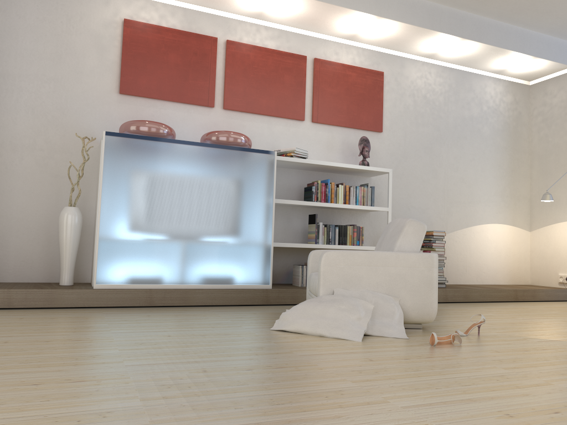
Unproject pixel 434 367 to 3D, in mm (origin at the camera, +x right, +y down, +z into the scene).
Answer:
(766, 786, 2485)

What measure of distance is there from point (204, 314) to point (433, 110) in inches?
172

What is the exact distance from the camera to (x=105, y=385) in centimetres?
198

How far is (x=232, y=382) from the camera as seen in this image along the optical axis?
208 centimetres

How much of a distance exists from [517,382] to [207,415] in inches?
57.7

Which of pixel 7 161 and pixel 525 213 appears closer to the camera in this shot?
pixel 7 161

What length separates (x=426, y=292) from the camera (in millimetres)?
3633

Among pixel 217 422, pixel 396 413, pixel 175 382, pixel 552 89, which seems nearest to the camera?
pixel 217 422

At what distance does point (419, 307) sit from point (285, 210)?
8.10 ft

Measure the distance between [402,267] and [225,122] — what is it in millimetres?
2827

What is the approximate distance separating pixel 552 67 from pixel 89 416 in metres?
7.38

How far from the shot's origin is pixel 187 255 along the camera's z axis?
181 inches

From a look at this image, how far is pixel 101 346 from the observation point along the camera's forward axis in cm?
272

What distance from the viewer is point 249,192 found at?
192 inches

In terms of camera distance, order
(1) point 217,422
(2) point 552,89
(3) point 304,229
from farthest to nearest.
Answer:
1. (2) point 552,89
2. (3) point 304,229
3. (1) point 217,422

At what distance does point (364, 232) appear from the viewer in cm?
618

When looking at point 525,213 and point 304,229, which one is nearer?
point 304,229

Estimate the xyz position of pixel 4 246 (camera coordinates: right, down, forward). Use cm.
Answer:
(-262, 32, 461)

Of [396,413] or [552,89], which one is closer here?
[396,413]

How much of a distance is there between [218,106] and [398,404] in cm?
427

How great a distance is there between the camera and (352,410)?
69.7 inches

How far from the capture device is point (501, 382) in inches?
88.6

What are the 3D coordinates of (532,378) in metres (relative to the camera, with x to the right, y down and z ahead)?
(1.19, 0.79, 2.34)
